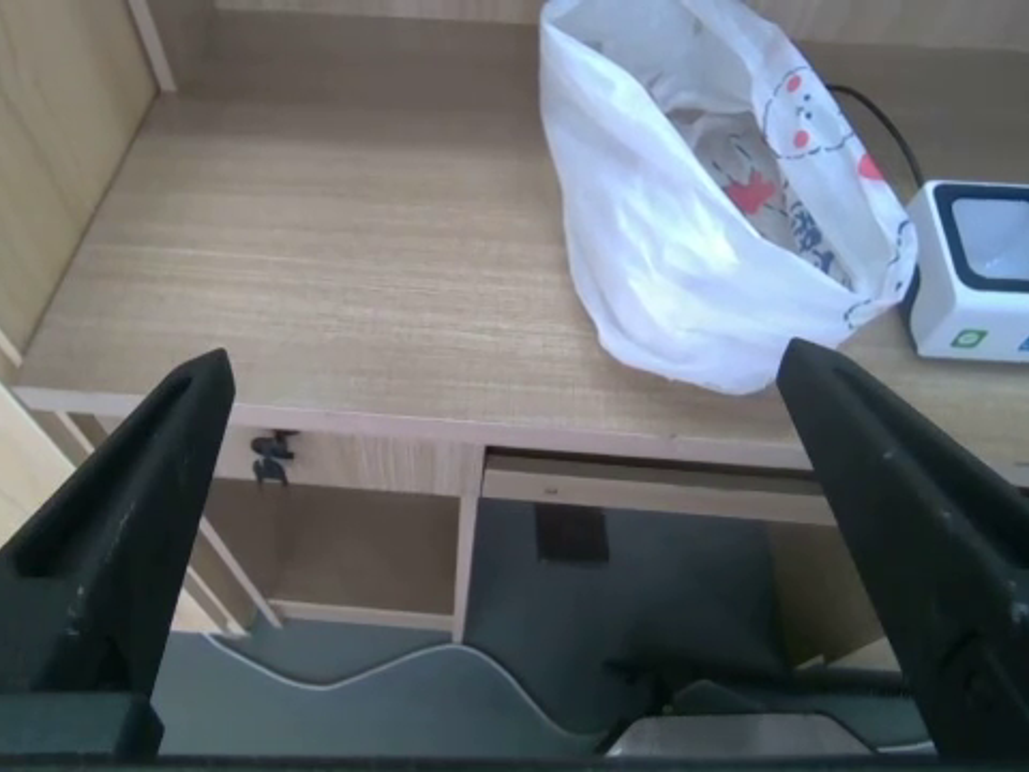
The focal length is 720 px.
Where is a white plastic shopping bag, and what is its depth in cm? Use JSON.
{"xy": [695, 217], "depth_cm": 39.8}
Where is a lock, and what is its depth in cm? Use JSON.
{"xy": [266, 457], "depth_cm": 50.8}
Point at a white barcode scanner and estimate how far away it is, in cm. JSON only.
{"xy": [1006, 271], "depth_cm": 45.6}
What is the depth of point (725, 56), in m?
0.548
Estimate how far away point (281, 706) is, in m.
1.027
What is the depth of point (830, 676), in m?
1.032
